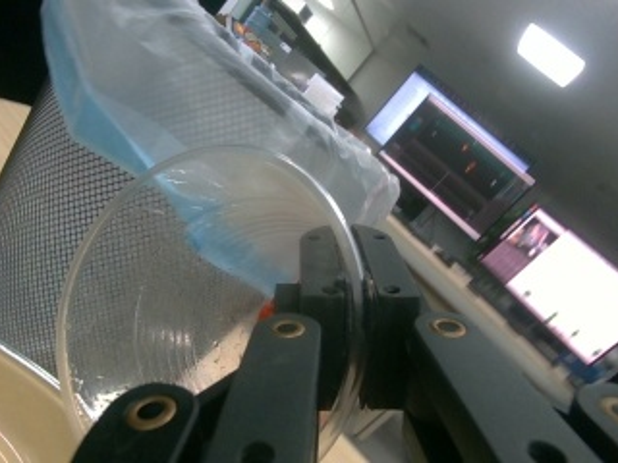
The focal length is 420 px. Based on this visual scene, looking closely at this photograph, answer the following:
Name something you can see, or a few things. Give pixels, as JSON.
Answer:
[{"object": "clear cup", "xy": [184, 290]}]

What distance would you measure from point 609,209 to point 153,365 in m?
3.76

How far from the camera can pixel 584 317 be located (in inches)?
64.95

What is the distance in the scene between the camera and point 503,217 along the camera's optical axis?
1769mm

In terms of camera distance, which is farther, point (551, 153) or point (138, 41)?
point (551, 153)

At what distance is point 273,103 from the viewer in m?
0.18

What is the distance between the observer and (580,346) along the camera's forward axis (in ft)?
5.45

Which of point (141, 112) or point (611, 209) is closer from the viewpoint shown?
point (141, 112)

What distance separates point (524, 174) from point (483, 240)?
12.32 inches

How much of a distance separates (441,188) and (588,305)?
2.386 ft

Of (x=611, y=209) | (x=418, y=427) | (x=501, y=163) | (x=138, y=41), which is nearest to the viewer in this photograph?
(x=418, y=427)

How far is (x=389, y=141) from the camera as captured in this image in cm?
185.2

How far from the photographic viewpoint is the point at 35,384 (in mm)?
164

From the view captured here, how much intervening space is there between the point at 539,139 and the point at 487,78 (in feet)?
2.07

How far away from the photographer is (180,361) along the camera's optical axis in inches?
6.17

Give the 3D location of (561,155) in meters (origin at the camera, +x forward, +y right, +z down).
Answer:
(3.183, 1.903, -0.577)

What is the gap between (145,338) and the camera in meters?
0.15

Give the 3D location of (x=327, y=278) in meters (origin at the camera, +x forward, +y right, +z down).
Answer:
(0.084, 0.004, 0.009)
